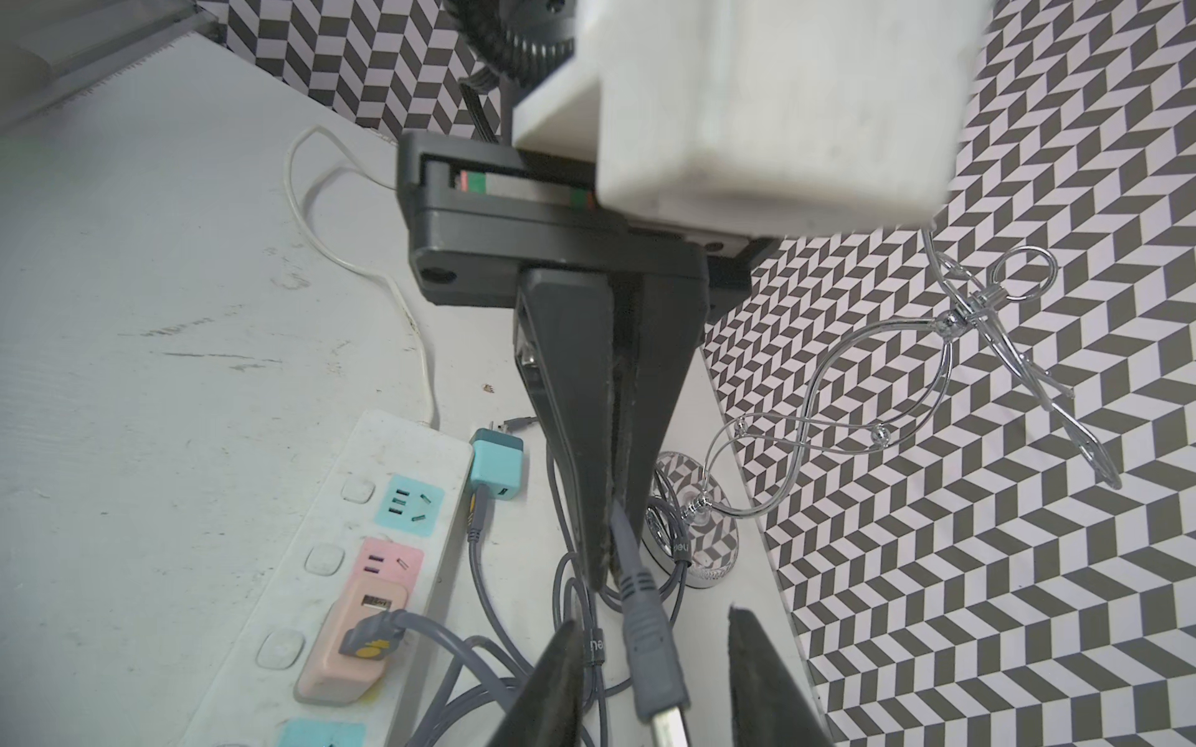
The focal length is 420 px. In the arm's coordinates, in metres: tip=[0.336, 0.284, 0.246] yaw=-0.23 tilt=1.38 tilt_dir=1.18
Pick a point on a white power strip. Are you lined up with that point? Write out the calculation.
White power strip: pixel (396, 455)
Spot straight below the gripper: (626, 626)
Gap right in the image ≈ -0.043 m
Gap up in the image ≈ 0.159 m
Image right, in the arm's axes = (cos(yaw), sin(yaw)) = (cos(-0.23), sin(-0.23)) = (0.974, -0.228)
Image up, in the arm's axes = (-sin(yaw), cos(yaw)) = (0.228, 0.974)
Move = gap right × image right + gap up × image up = -0.043 × (0.974, -0.228) + 0.159 × (0.228, 0.974) = (-0.006, 0.165) m
New position = tip + move = (0.336, 0.284) + (-0.006, 0.165) = (0.330, 0.449) m
Length of the move = √((-0.006)² + 0.165²) = 0.165 m
Lined up (within 0.02 m)? 0.165 ≥ 0.02, so no
